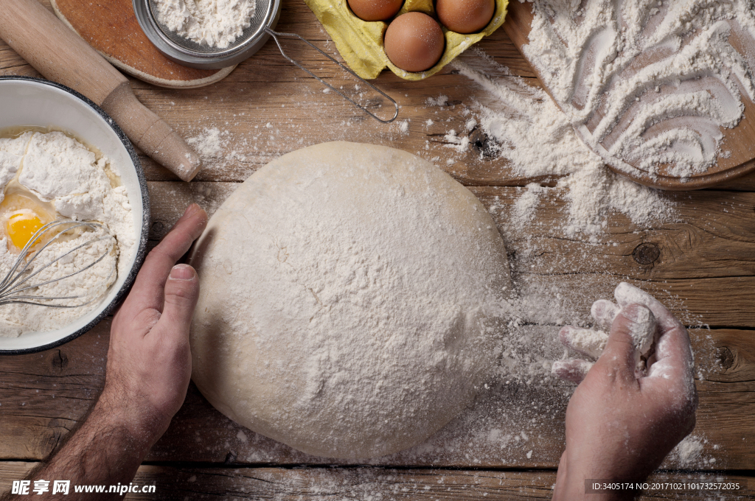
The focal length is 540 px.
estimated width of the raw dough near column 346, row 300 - 24 cm
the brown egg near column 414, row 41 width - 4 cm
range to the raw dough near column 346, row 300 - 37 cm
